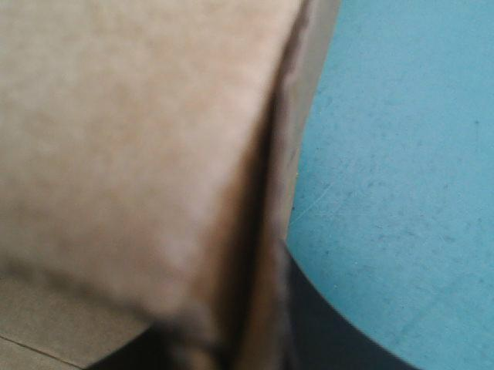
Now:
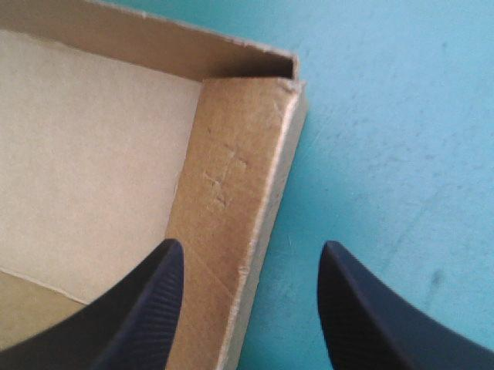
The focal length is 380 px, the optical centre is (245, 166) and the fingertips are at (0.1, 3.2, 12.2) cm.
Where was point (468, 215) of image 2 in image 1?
[488, 316]
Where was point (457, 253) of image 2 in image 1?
[470, 360]
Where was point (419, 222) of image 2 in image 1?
[429, 313]
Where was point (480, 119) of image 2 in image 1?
out of view
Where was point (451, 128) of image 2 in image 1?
[478, 211]
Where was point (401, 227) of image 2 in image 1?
[408, 314]
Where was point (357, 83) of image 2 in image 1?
[379, 143]
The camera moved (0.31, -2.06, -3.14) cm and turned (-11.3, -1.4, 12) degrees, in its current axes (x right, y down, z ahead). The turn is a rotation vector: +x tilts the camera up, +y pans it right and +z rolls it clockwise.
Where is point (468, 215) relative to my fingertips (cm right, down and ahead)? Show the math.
Match in image 1: (488, 316)
Lens distortion: small
Corrected for the turn = (488, 316) rotated by (11.3, 1.4, -12) degrees = (508, 185)
Shift in x = 508 - 468 = 40 px
Pixels from centre = 508 - 245 = 263 px
Depth = (focal length * move right - pixels from centre * move ahead) / shift = (380 * 0.31 - 263 * (-3.14)) / 40 = (117.8 - (-825.82)) / 40 = 943.62 / 40 = 23.6 cm
Right of the camera ≈ 13.7 cm
Down from the camera ≈ 3.0 cm
Offset = (right, down, depth) - fingertips = (13.7, 3.0, 23.6) - (0.1, 3.2, 12.2) = (13.6, -0.2, 11.4) cm
If I closed now, would that point be between the fingertips? no
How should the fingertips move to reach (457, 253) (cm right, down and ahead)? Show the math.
Match in image 1: (470, 360)
Lens distortion: small
Corrected for the turn = (470, 360) rotated by (11.3, 1.4, -12) degrees = (494, 228)
Shift in x = 494 - 457 = 37 px
Pixels from centre = 494 - 245 = 249 px
Depth = (focal length * move right - pixels from centre * move ahead) / shift = (380 * 0.31 - 249 * (-3.14)) / 37 = (117.8 - (-781.86)) / 37 = 899.66 / 37 = 24.3 cm
Right of the camera ≈ 13.3 cm
Down from the camera ≈ 5.5 cm
Offset = (right, down, depth) - fingertips = (13.3, 5.5, 24.3) - (0.1, 3.2, 12.2) = (13.2, 2.3, 12.1) cm
If I closed now, would that point be between the fingertips? no
